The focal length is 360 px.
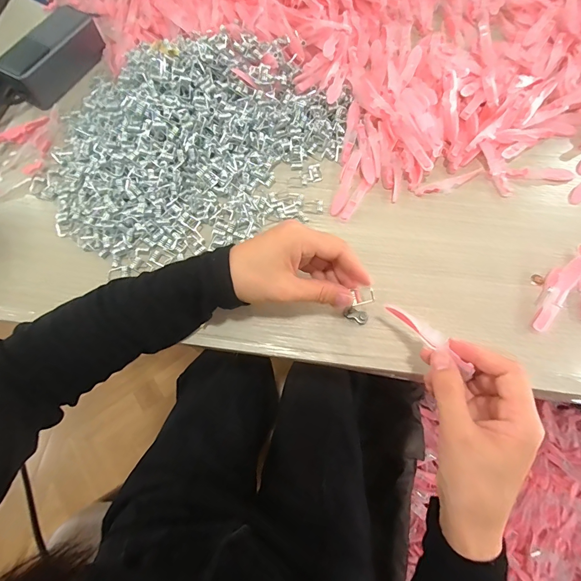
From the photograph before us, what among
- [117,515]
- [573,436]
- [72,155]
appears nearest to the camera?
[72,155]

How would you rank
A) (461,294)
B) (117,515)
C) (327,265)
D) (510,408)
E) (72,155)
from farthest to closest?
(117,515) → (72,155) → (461,294) → (327,265) → (510,408)

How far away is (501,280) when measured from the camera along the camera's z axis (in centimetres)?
36.6

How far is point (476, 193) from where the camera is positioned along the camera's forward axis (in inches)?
15.58

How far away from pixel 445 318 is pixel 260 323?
17.8cm

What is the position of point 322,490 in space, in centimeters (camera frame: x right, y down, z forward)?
(4.3, 27.2, 49.8)

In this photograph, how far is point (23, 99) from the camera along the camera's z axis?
446mm

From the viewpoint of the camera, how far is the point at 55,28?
413mm

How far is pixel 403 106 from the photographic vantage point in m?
0.39

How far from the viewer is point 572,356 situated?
1.109 ft

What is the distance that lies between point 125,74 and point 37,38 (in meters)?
0.13

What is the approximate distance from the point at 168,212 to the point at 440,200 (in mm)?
299

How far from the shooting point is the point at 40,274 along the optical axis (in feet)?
1.21

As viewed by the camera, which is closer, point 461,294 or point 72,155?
point 461,294

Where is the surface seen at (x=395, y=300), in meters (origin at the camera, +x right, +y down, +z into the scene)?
(0.103, 0.009, 0.357)

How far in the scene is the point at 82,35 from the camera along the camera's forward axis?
43.0cm

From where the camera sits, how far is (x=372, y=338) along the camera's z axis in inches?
13.72

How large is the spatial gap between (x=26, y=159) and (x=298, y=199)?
33.1cm

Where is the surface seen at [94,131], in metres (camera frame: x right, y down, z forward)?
(-0.232, -0.188, 0.405)

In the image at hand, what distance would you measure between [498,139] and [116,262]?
44.2cm

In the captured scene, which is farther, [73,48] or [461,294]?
[73,48]

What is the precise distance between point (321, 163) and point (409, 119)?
10.4 cm

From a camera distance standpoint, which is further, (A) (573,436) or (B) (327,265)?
(A) (573,436)
